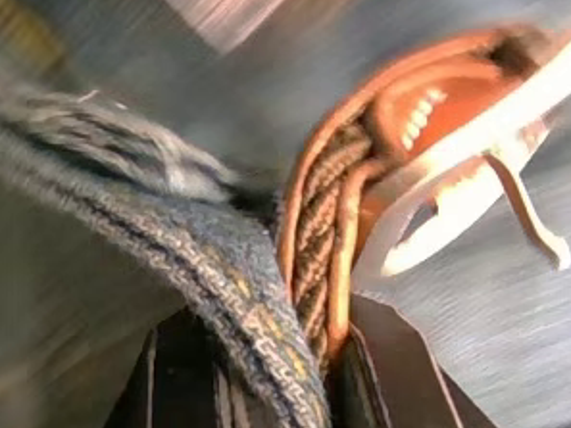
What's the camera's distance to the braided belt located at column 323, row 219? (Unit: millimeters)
78 mm.
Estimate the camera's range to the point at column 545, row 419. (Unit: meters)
0.149 m.
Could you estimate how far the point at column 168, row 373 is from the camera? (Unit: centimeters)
6.7 cm.
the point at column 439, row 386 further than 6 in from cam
No.
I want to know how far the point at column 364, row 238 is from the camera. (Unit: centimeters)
8.1 cm.
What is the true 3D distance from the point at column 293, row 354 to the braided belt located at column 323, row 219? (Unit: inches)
0.6 in.
